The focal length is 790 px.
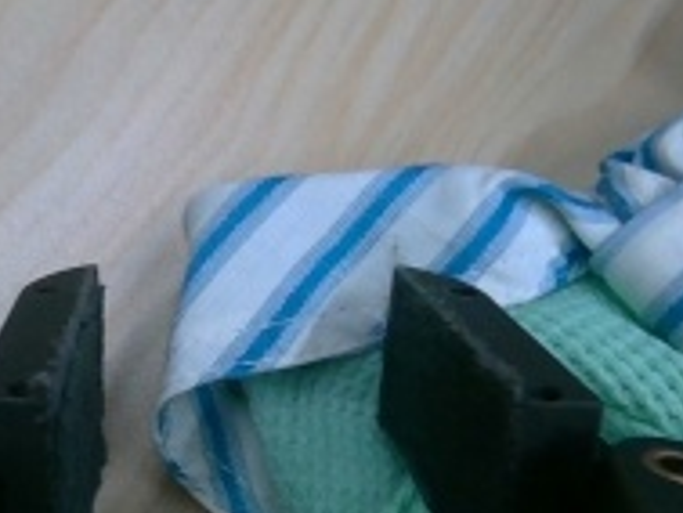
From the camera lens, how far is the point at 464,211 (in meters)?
0.102

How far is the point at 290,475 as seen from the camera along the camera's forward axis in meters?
0.094

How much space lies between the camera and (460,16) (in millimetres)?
171

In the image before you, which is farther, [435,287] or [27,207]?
[27,207]

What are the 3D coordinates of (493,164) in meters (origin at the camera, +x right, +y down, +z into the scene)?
(0.027, -0.017, 0.156)

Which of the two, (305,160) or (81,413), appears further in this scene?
(305,160)

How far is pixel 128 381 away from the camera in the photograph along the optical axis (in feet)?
0.373

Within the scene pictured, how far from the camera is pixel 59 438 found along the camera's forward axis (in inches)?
2.75

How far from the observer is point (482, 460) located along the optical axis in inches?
3.02

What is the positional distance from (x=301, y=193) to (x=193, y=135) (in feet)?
0.144

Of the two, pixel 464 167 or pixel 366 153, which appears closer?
pixel 464 167

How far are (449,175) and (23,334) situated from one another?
5.6 centimetres

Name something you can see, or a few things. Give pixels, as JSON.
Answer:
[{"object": "striped tie", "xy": [334, 236]}]

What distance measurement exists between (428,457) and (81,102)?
8.8 cm

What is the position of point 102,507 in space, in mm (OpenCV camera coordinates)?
(-34, 36, 106)

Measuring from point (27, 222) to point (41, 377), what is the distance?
60 millimetres

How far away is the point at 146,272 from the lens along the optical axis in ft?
0.406

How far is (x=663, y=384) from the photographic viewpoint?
93 millimetres
